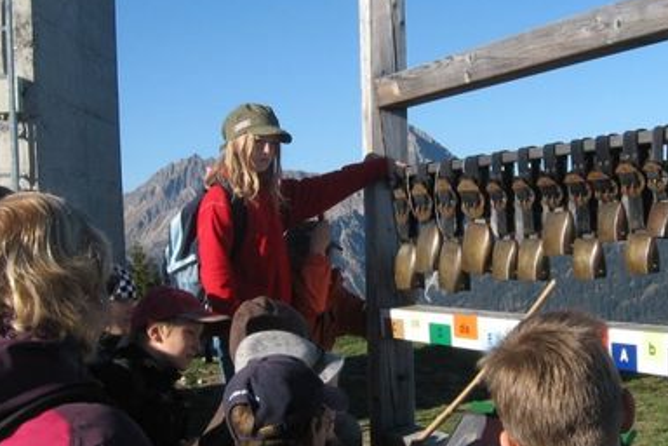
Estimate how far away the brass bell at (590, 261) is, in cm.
401.6
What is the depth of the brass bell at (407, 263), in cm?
499.2
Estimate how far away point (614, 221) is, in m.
3.89
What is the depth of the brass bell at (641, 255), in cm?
378.3
